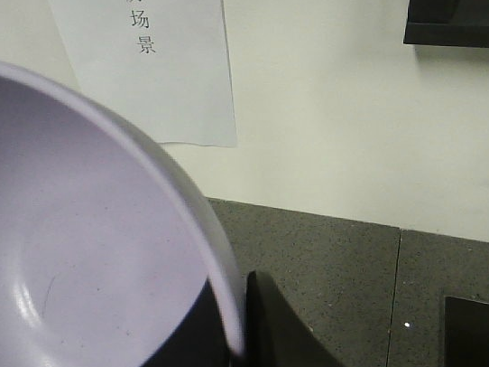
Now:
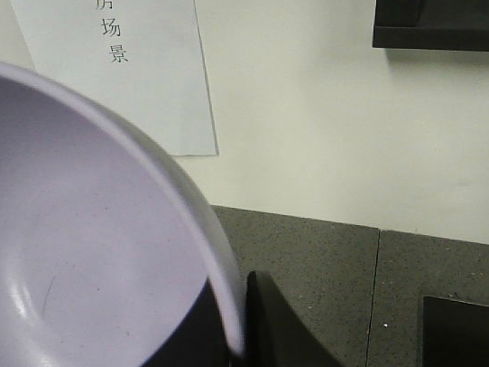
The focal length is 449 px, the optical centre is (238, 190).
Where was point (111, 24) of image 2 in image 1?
[140, 16]
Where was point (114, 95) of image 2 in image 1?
[138, 88]
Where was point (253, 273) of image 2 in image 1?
on the gripper
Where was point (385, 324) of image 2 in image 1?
[407, 324]
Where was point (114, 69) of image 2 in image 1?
[141, 59]
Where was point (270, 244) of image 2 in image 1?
[289, 241]
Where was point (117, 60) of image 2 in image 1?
[145, 50]
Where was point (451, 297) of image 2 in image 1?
[474, 298]
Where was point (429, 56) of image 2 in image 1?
[460, 54]
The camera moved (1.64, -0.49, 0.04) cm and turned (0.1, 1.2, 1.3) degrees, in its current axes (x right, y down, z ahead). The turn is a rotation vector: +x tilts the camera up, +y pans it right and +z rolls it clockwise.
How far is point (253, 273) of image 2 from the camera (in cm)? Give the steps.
In image 1: it moves with the camera, so can't triangulate
Depth by eye ≈ 11.8 cm
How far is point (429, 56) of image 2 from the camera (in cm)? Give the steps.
In image 1: (460, 54)
Lens distortion: small
With the camera's turn undone = (460, 54) rotated by (-0.1, -1.2, -1.3) degrees = (445, 51)
Disparity in x = 445 − 429 = 16 px
Pixels from centre = 445 − 238 = 207 px
Depth = (focal length × move right − pixels from centre × move ahead) / disparity = (449 × 1.64 − 207 × 0.04) / 16 = (736.36 − 8.28) / 16 = 728.08 / 16 = 45.5 cm
